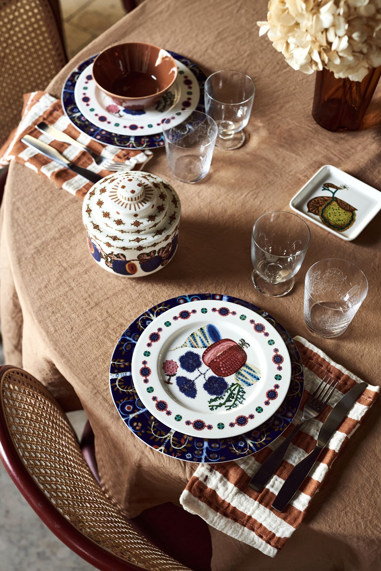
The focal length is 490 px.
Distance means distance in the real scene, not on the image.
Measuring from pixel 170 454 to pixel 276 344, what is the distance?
0.73ft

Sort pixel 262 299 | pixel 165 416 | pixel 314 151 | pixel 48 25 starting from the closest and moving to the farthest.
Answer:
pixel 165 416 < pixel 262 299 < pixel 314 151 < pixel 48 25

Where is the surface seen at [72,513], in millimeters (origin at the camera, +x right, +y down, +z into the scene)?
(-140, 272, 585)

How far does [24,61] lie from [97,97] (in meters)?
0.42

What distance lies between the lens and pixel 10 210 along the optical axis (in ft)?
3.00

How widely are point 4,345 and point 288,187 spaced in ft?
2.38

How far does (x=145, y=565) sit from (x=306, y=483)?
23 centimetres

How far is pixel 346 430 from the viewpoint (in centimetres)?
68

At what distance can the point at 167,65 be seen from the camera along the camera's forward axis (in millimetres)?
1031

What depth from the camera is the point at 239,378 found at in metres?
0.71

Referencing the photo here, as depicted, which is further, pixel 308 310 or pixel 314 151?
pixel 314 151

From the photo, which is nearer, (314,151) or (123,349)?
(123,349)

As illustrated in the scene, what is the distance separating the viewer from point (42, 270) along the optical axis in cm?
84

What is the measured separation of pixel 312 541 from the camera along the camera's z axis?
2.20 feet

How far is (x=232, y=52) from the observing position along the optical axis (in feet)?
3.84

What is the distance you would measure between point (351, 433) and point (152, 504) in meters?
0.38

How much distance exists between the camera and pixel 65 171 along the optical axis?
95 cm

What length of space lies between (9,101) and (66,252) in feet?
2.34

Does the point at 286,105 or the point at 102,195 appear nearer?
the point at 102,195

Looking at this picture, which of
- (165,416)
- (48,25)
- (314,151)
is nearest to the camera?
(165,416)

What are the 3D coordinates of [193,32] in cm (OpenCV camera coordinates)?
(1, -62, 119)

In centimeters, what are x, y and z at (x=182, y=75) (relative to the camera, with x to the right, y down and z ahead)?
(-2, -46, 108)

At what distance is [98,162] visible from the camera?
0.96 m
